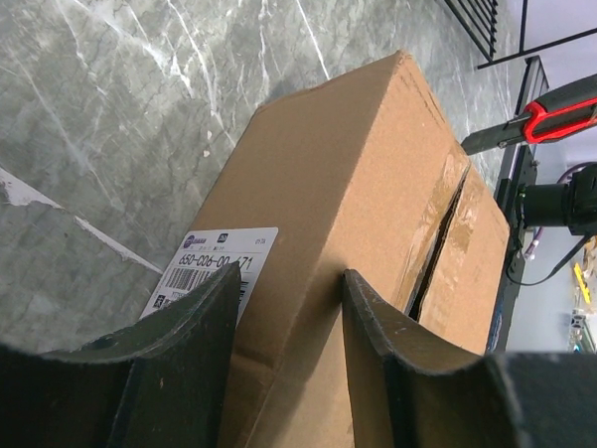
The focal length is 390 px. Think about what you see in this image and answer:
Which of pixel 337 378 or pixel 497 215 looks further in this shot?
pixel 497 215

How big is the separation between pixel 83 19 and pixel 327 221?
0.147 metres

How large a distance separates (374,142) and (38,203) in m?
0.144

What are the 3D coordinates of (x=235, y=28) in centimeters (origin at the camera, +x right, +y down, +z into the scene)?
(-3.8, -11.8, 23.6)

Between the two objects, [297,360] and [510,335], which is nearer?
[297,360]

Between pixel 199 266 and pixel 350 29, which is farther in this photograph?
pixel 350 29

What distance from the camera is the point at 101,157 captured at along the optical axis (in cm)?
18.3

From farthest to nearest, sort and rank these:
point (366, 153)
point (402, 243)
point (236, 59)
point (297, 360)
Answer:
1. point (236, 59)
2. point (402, 243)
3. point (366, 153)
4. point (297, 360)

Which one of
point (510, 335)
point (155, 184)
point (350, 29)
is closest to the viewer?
point (155, 184)

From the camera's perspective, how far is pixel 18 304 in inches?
6.29

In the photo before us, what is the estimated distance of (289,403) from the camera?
131mm

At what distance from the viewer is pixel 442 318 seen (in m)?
0.200

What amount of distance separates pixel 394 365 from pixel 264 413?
0.077 metres

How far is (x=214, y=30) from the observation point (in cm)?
22.6

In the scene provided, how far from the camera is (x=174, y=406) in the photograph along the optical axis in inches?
3.10

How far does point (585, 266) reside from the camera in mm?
933

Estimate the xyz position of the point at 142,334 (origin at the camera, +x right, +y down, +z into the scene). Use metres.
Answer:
(-0.033, 0.024, 0.083)

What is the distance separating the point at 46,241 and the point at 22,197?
0.021m

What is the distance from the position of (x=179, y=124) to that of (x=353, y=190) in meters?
0.113

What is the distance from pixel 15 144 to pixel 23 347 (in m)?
0.084

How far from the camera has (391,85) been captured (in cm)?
16.5

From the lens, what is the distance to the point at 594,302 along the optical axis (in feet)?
3.048

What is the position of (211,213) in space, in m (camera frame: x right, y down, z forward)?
(-0.046, -0.006, 0.207)
